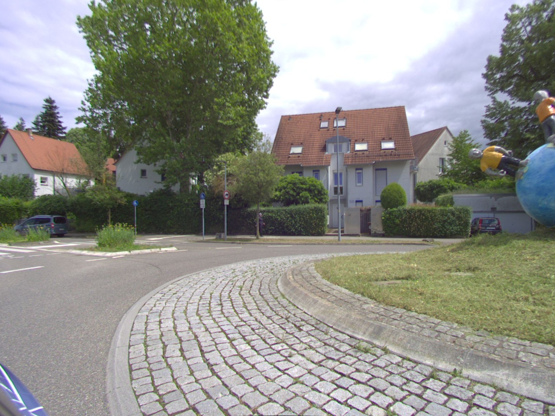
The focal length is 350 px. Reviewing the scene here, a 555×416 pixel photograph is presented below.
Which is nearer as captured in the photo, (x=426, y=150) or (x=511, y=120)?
(x=511, y=120)

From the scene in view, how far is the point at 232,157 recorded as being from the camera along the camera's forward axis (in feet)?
91.6

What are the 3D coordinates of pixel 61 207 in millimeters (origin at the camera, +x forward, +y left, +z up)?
(31757, 19603, 86)

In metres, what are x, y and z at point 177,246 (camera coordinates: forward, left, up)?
(19.61, 5.63, -2.11)

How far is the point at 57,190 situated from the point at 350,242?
35457 millimetres

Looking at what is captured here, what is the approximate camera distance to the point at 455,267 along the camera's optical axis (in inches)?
240

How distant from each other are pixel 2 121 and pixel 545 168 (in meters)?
99.8

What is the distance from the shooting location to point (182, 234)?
28.8 metres

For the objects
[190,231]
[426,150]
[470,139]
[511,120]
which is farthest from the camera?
[426,150]

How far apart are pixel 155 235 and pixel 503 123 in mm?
28172

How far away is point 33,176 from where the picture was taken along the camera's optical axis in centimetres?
4170

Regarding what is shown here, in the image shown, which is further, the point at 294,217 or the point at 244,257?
the point at 294,217

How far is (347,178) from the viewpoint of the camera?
29.9m

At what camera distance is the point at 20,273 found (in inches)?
396

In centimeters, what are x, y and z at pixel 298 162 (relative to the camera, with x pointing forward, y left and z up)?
(3084, -190, 393)

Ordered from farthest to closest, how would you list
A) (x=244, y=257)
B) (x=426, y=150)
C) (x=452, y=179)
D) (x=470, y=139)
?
(x=426, y=150)
(x=470, y=139)
(x=452, y=179)
(x=244, y=257)

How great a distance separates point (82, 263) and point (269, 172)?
12435 mm

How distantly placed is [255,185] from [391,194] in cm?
990

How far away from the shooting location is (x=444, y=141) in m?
46.9

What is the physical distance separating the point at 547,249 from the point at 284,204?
1043 inches

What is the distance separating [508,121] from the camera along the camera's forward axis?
77.8ft

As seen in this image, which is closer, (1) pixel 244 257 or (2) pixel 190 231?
(1) pixel 244 257

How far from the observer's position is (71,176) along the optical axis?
1839 inches
